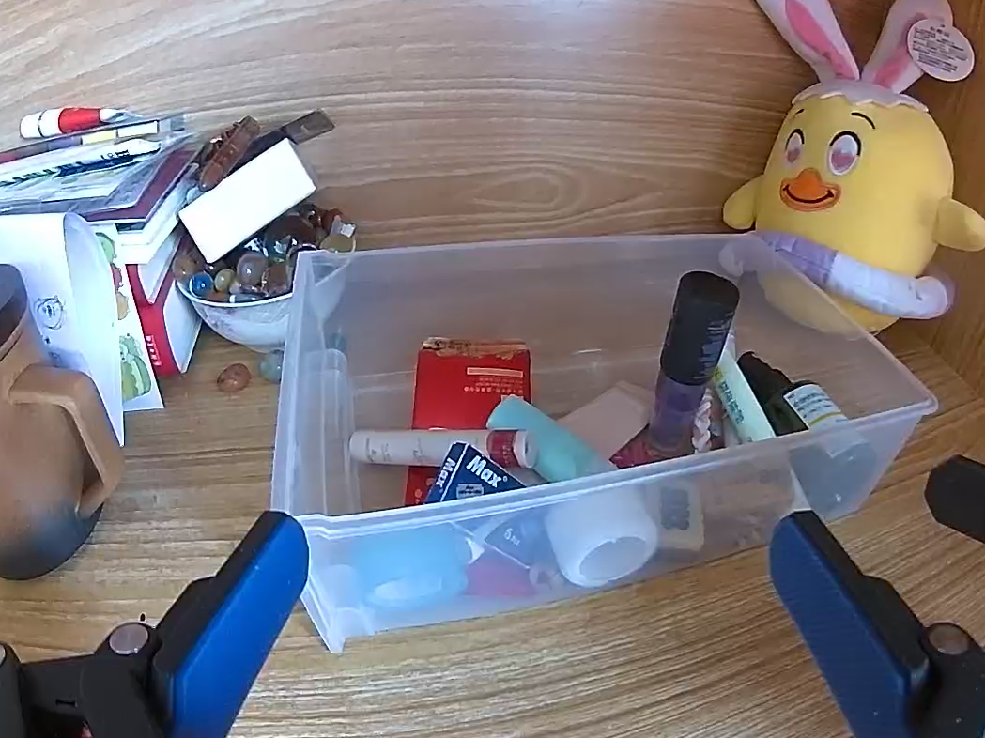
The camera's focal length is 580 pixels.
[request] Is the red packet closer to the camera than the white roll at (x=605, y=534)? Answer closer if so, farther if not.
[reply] farther
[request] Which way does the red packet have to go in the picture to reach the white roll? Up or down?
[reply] down
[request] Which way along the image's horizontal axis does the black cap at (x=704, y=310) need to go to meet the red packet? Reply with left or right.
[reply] left
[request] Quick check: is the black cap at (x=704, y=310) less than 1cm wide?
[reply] no
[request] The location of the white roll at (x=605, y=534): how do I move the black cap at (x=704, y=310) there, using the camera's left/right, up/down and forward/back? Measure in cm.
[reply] 4.5 left; 7.8 down; 4.3 back
